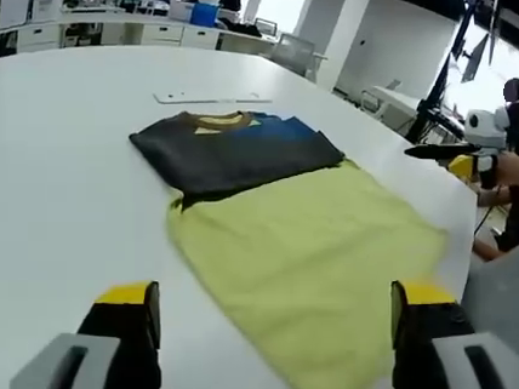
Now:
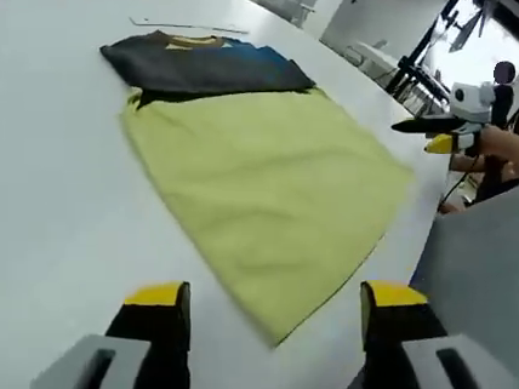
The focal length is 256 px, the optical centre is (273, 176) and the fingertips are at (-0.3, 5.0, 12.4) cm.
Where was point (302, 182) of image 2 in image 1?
[346, 273]
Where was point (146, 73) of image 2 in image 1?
[183, 170]
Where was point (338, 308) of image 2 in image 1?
[383, 386]
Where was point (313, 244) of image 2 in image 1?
[360, 334]
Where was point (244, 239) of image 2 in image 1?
[299, 340]
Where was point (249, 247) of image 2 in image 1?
[303, 347]
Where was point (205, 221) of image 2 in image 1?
[264, 327]
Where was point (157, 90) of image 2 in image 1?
[198, 192]
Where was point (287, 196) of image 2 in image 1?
[335, 291]
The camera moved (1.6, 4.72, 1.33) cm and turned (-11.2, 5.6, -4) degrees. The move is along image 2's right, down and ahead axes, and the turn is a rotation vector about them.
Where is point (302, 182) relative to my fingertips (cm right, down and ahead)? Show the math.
In image 1: (346, 273)
Lens distortion: too large to triangulate
Depth by eye ≈ 24.6 cm
Right of the camera = (x - centre x) · depth / focal length = (302 - 273) · 24.6 / 256 = 2.8 cm
Down from the camera = (y - centre y) · depth / focal length = (182 - 176) · 24.6 / 256 = 0.6 cm
From the fingertips = (right, down, depth) - fingertips = (2.8, 0.6, 24.6) - (-0.3, 5.0, 12.4) = (3.1, -4.4, 12.2) cm
If I closed now, would that point be between the fingertips? no
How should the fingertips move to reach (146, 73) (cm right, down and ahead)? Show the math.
In image 1: (183, 170)
Lens distortion: too large to triangulate
Depth by eye ≈ 24.9 cm
Right of the camera ≈ -14.5 cm
Down from the camera ≈ -11.7 cm
From the fingertips = (right, down, depth) - fingertips = (-14.5, -11.7, 24.9) - (-0.3, 5.0, 12.4) = (-14.2, -16.7, 12.5) cm
If I closed now, would that point be between the fingertips? no
